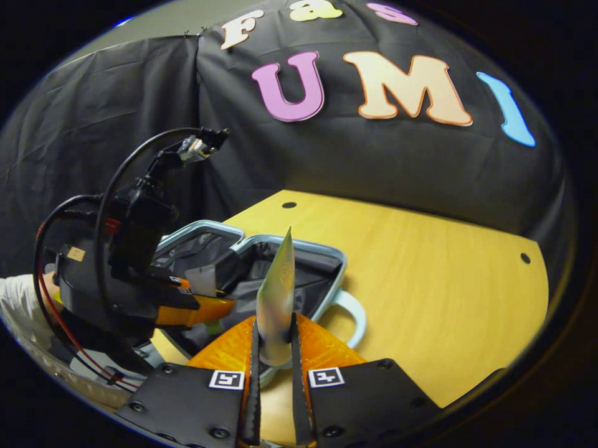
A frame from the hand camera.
Relative to the camera, the point at (258,182) sits at a depth of 852 mm.
The camera is separated from the point at (222,343) by 89 mm.
The white tube near (276,292) is at a depth of 103 mm.
The distance of the point at (192,204) from the table near (436,298) is about 989 mm.
For the point at (235,140) versus the table near (436,298), the deeper object is the point at (235,140).
The Euclidean distance from the white tube near (276,292) to the point at (172,352) measures 344 mm.
